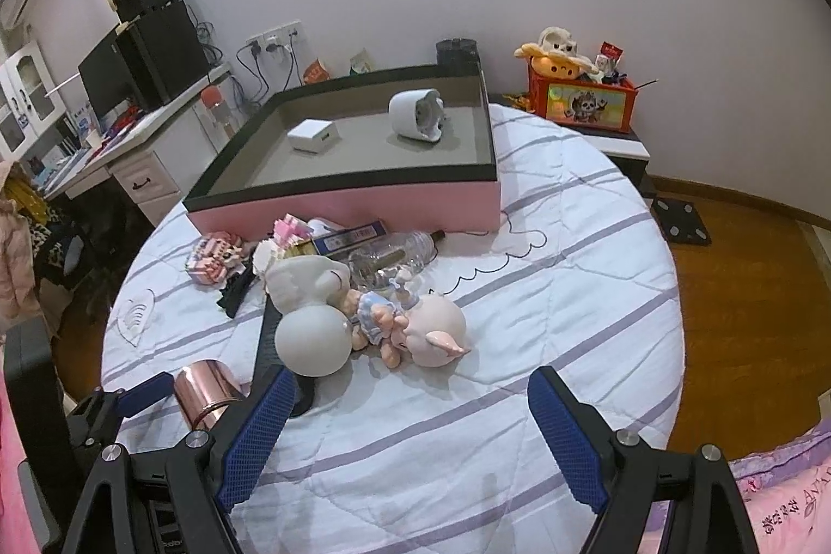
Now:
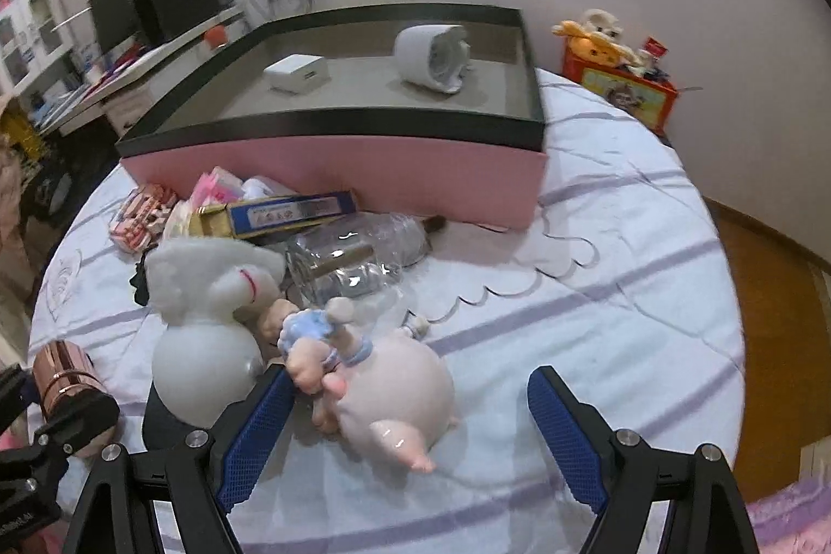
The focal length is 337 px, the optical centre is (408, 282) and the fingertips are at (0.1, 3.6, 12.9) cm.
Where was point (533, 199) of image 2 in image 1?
[499, 211]
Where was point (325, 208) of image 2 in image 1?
[367, 234]
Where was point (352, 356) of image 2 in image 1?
[410, 302]
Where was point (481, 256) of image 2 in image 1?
[470, 251]
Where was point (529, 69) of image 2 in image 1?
[487, 115]
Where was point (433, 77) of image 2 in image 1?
[420, 130]
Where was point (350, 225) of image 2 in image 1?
[387, 241]
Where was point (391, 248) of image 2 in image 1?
[414, 252]
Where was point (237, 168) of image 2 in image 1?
[299, 213]
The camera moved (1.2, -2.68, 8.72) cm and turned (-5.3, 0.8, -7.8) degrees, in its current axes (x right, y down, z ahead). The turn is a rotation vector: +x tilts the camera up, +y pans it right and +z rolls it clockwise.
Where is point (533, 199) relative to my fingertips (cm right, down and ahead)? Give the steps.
In image 1: (499, 211)
Lens distortion: too large to triangulate
Depth by eye: about 14.1 cm
Right of the camera: about 5.6 cm
Down from the camera: about -3.7 cm
Offset = (right, down, depth) - fingertips = (5.6, -3.7, 14.1) - (0.1, 3.6, 12.9) = (5.5, -7.3, 1.2) cm
Between the fingers? no
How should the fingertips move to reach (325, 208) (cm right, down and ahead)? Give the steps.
In image 1: (367, 234)
Lens distortion: small
Without the rotation = (367, 234) rotated by (5.3, -0.8, 7.8) degrees = (371, 196)
Disparity in x = 371 - 325 = 46 px
Pixels from centre = 371 - 408 = -37 px
Depth = (focal length * move right - pixels from centre * move ahead) / disparity = (337 * 1.2 - (-37) * 8.72) / 46 = (404.4 - (-322.64)) / 46 = 727.04 / 46 = 15.8 cm
Right of the camera: about -4.1 cm
Down from the camera: about -3.6 cm
Offset = (right, down, depth) - fingertips = (-4.1, -3.6, 15.8) - (0.1, 3.6, 12.9) = (-4.2, -7.2, 2.9) cm
Between the fingers? no
